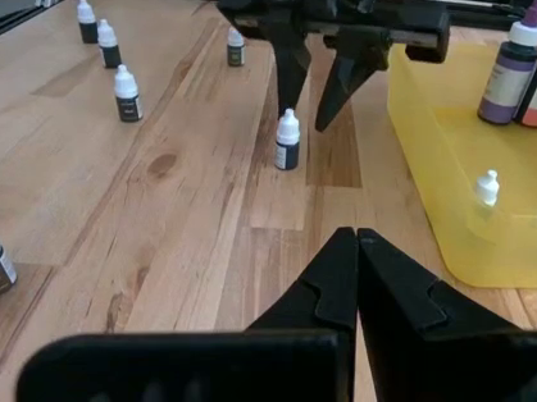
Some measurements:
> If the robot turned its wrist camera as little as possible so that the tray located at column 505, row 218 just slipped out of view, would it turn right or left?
Left
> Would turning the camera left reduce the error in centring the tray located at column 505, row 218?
No
